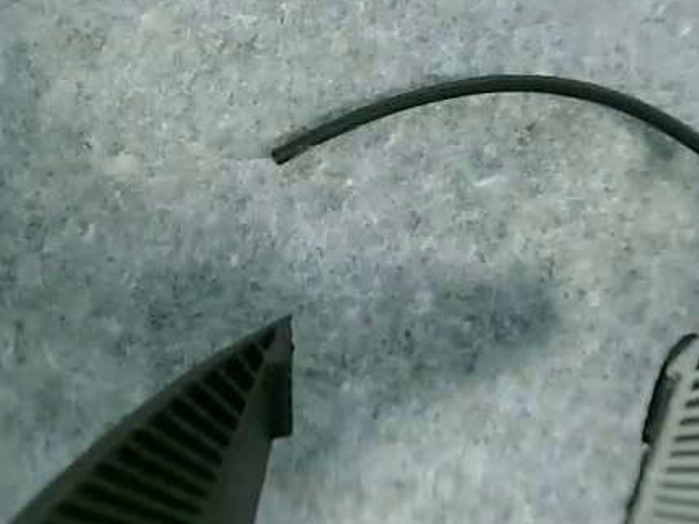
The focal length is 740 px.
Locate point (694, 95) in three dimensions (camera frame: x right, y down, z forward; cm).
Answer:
(6.7, -3.2, 14.5)

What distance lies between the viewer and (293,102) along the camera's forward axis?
153 mm

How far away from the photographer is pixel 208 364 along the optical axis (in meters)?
0.12

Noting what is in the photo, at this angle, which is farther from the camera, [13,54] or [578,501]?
[13,54]

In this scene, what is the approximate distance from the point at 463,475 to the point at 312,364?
1.38 inches

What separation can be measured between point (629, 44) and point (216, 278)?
9.5 centimetres

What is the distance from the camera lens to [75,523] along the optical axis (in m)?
0.08

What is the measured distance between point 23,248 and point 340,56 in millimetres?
79

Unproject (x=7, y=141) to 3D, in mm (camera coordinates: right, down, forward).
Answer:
(-75, -26, 159)

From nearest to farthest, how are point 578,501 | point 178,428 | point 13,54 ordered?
1. point 178,428
2. point 578,501
3. point 13,54

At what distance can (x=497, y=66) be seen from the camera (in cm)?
14.9

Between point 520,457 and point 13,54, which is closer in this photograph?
point 520,457

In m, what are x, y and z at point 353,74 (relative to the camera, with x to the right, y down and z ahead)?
(0.001, -0.039, 0.152)

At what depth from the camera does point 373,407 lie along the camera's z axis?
0.14m

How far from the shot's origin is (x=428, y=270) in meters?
0.14

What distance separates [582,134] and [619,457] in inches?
2.42

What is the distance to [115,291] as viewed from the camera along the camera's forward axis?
15.2cm

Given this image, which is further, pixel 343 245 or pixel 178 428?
pixel 343 245

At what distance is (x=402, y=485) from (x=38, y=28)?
0.12 m

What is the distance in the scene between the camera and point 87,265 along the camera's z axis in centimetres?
15.3

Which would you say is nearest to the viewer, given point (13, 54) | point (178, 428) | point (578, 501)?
point (178, 428)

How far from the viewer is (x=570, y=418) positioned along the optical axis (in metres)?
0.14
